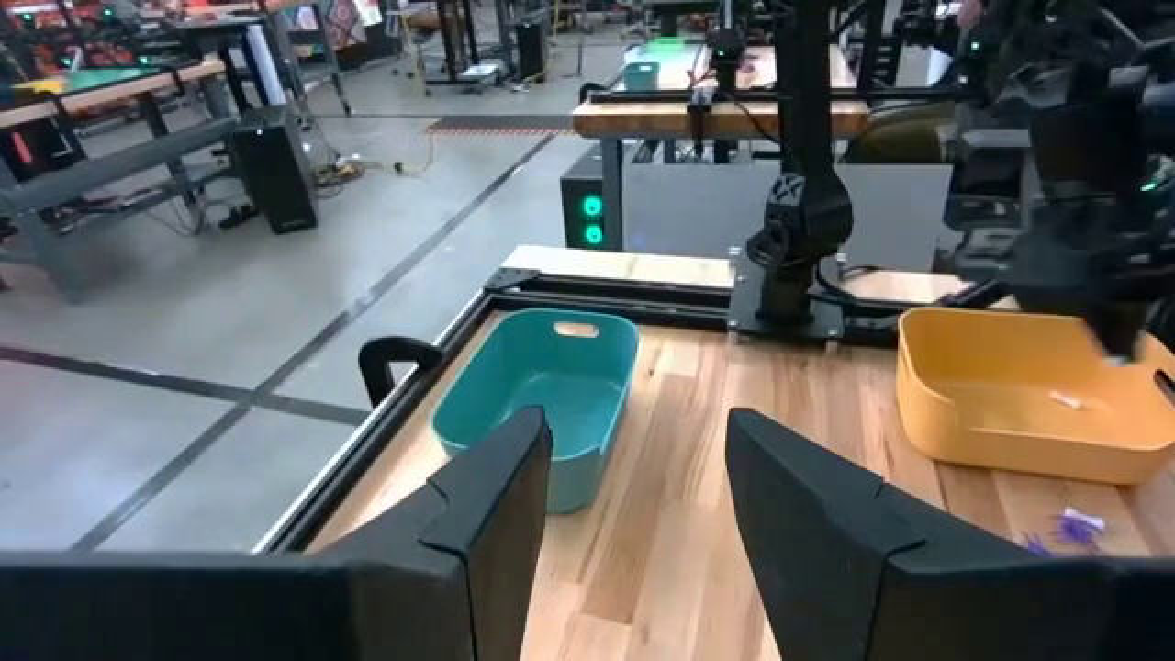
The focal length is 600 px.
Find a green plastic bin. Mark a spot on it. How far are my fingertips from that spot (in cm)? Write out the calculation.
Where the fingertips would meet: at (646, 439), depth ≈ 11.0 cm
Green plastic bin: at (553, 360), depth ≈ 64.3 cm
Ahead = object depth - fingertip depth = 64.3 - 11.0 = 53.3 cm
Right of the fingertips ≈ -5.1 cm
Down from the fingertips ≈ 0.8 cm
Total distance = sqrt(ahead^2 + right^2 + down^2) = sqrt(53.3^2 + (-5.1)^2 + 0.8^2) = 53.5 cm
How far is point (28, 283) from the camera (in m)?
3.12
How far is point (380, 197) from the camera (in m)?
3.83
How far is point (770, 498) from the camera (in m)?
0.08
